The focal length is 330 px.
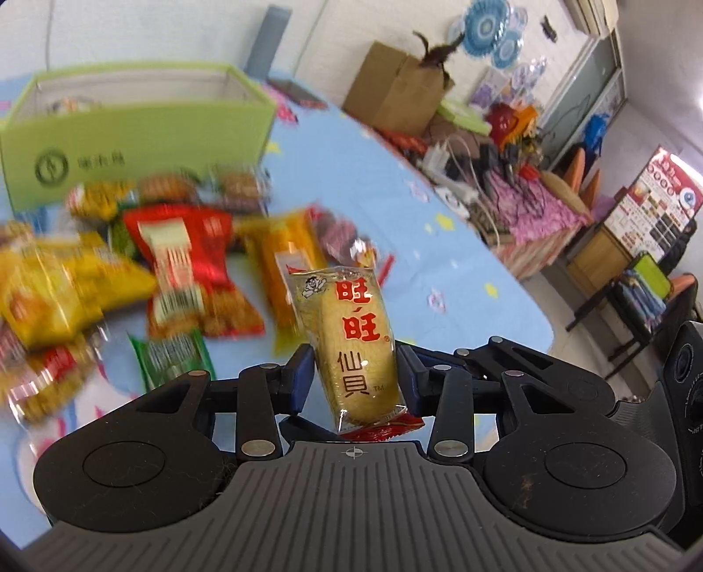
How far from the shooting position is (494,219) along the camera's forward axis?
0.855 meters

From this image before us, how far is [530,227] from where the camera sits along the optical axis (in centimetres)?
101.9

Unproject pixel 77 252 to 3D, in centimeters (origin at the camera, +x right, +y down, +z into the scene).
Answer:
(-16.7, -1.4, 14.2)

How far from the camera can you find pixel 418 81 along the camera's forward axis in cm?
84.1

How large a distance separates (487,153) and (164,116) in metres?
0.915

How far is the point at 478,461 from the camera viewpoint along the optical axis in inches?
2.26

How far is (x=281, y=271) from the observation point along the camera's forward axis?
0.729 feet

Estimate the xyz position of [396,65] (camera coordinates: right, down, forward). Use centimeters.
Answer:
(10.9, -59.7, 78.9)

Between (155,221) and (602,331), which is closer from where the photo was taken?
(155,221)

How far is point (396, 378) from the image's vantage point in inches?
5.45

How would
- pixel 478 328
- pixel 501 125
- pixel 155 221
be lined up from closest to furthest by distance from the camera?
pixel 155 221
pixel 478 328
pixel 501 125

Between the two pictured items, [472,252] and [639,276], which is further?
[639,276]

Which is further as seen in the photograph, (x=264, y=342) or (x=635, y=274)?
(x=635, y=274)

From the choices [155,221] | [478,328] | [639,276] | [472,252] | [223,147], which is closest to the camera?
[155,221]

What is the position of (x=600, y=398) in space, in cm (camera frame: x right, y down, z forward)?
(12.2, 6.2, 12.3)

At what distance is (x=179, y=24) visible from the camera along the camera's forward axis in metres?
0.485

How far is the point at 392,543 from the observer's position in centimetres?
3.7

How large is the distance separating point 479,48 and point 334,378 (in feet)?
4.685

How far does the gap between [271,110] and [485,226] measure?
0.613m

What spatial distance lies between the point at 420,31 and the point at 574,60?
1.471 meters

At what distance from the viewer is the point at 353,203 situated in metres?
0.409

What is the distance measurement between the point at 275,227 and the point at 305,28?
757 millimetres

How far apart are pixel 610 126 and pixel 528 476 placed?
3.949 metres
